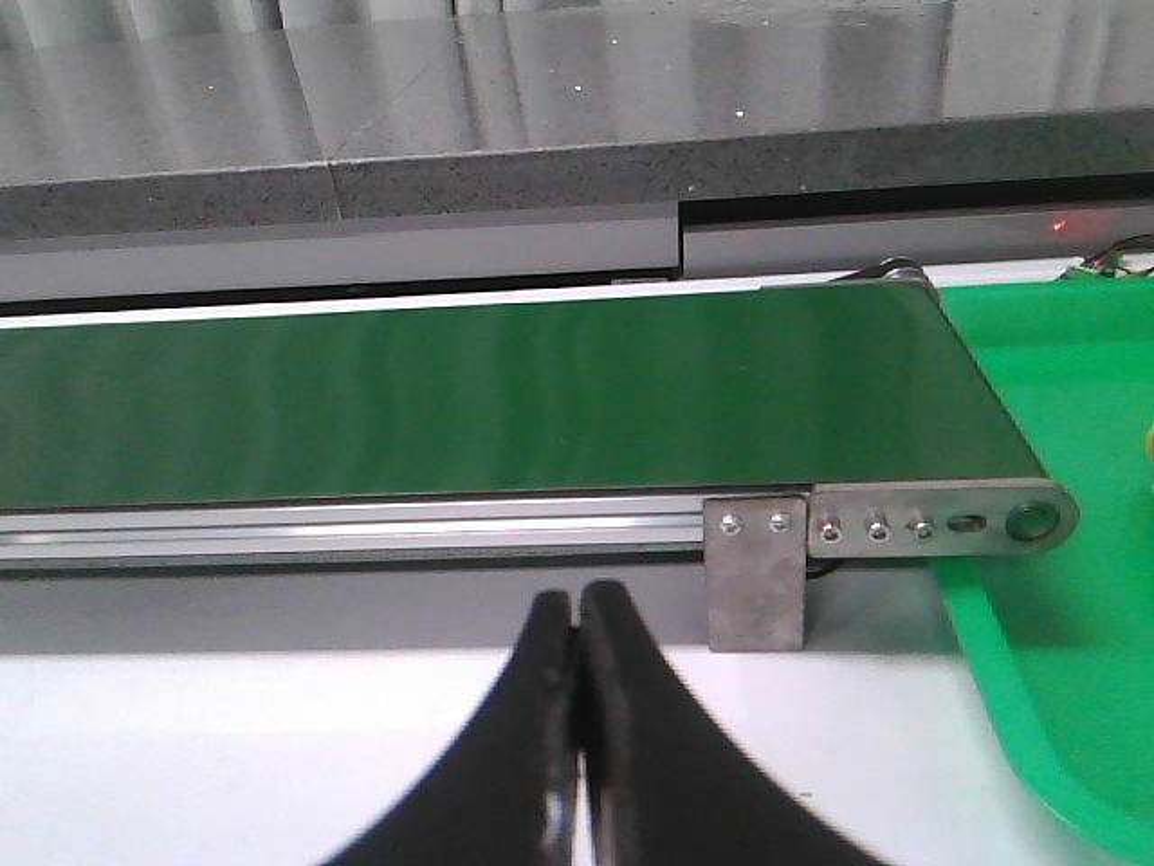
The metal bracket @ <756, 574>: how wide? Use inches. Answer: approx. 1.3 in
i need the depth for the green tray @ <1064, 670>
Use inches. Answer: approx. 11.8 in
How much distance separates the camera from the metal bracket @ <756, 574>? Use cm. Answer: approx. 30.5 cm
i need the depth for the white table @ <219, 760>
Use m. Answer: approx. 0.312 m
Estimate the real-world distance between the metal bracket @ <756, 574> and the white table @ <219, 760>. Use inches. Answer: approx. 7.8 in
